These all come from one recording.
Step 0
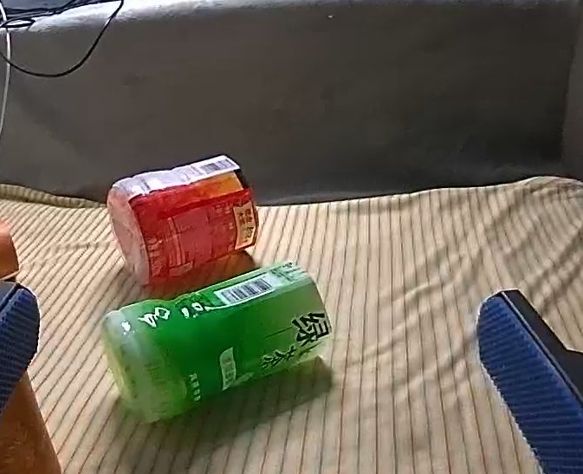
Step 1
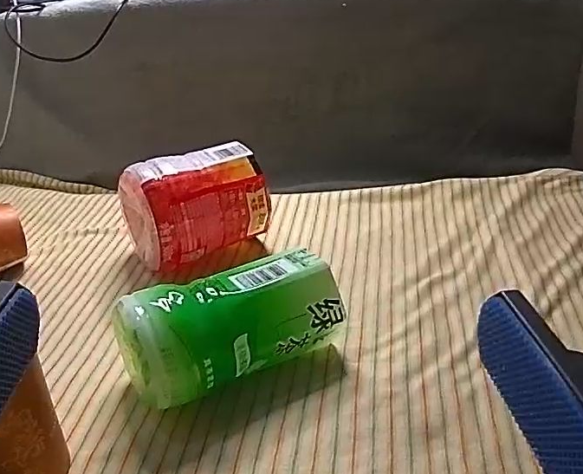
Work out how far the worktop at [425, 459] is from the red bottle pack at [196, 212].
22.3 cm

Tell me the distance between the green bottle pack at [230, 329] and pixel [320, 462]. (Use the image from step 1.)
8.1 cm

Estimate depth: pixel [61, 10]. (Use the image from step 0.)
53.3 cm

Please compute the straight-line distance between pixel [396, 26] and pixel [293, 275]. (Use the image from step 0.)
29.6 cm

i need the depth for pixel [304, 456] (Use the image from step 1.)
24.8 cm

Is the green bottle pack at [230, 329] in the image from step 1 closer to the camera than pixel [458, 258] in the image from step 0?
yes

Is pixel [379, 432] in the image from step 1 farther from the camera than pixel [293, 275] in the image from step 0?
no

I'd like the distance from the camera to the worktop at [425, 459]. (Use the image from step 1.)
24.0 cm

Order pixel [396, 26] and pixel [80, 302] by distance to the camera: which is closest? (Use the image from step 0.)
pixel [80, 302]

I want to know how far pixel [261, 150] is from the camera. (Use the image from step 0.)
54.3 cm

